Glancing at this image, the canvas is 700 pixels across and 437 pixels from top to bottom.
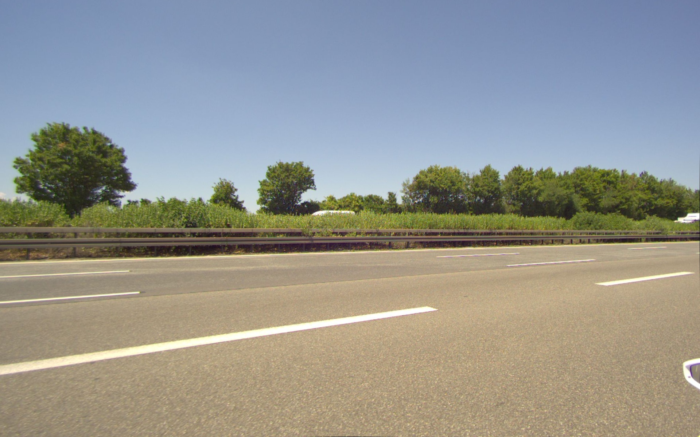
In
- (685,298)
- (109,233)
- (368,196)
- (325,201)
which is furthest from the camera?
(368,196)

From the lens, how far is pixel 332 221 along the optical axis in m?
19.2

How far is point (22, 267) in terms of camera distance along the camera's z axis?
10578 millimetres

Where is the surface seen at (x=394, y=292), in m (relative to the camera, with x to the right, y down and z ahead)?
(0.92, 1.50, 7.83)

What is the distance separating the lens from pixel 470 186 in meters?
57.5

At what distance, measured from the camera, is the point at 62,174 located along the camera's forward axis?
99.2 feet

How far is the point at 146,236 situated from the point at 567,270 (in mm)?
16043

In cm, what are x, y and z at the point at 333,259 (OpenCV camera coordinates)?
(-76, 144, 1389)

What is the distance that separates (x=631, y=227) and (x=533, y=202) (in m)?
32.5

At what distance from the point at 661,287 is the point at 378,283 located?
6.88 metres

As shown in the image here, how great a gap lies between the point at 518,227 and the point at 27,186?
40.1 metres

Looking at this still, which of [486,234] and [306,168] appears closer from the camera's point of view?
[486,234]

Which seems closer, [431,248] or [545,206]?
[431,248]

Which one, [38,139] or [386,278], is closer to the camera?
[386,278]

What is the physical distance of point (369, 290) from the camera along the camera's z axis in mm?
8057

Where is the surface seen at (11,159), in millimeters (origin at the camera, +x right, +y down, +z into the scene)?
(-28151, -4906, 29658)

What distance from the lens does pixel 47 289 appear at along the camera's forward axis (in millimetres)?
7487

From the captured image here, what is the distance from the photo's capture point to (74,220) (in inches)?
610

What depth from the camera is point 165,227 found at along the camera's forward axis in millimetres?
15012

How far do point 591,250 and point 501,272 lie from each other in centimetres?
1318

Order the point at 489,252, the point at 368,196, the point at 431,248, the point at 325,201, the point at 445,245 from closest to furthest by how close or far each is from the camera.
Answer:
the point at 489,252 → the point at 431,248 → the point at 445,245 → the point at 325,201 → the point at 368,196

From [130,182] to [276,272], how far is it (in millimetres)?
32241

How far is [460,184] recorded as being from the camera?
5592cm
